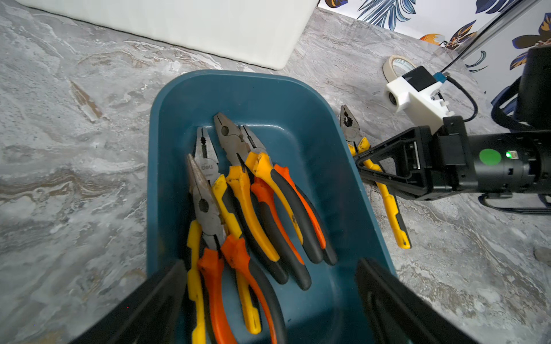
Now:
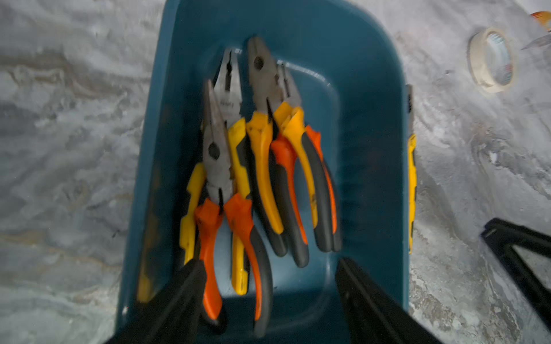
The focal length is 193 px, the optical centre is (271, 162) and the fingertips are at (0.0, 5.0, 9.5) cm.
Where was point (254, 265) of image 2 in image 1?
[259, 294]
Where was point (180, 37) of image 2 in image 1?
[163, 131]
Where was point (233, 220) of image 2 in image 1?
[232, 259]
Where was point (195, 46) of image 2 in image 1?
[174, 133]
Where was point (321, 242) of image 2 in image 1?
[312, 255]
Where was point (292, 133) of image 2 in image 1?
[263, 172]
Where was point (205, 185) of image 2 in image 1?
[202, 236]
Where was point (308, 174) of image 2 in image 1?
[283, 200]
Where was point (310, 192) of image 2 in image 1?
[289, 214]
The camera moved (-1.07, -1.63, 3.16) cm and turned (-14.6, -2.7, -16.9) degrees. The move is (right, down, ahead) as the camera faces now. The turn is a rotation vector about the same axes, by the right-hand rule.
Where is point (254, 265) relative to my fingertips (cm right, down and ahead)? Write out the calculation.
In image 1: (259, 294)
Lens distortion: small
Without the rotation = (259, 294) rotated by (14.6, 2.7, 16.9) degrees = (242, 225)
Shift in y = 225 − 265 = -40 px
Pixels from centre = 225 − 162 = 63 px
Depth = (focal length × move down − pixels from centre × move ahead) / shift = (193 × (-1.63) − 63 × 3.16) / (-40) = (-314.59 − 199.08) / (-40) = -513.67 / (-40) = 12.8 cm
Right of the camera ≈ -1.2 cm
Down from the camera ≈ 6.4 cm
From the fingertips = (right, down, depth) − fingertips = (-1.2, 6.4, 12.8) − (0.0, 5.0, 9.5) = (-1.2, 1.4, 3.3) cm
Is that point where the fingertips would close? no
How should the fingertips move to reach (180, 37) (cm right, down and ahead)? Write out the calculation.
In image 1: (163, 131)
Lens distortion: small, but non-square pixels can throw off triangulation
Depth by eye ≈ 10.4 cm
Right of the camera ≈ -5.0 cm
Down from the camera ≈ -6.3 cm
From the fingertips = (right, down, depth) − fingertips = (-5.0, -6.3, 10.4) − (0.0, 5.0, 9.5) = (-5.0, -11.3, 0.9) cm
Is that point where the fingertips would close? no
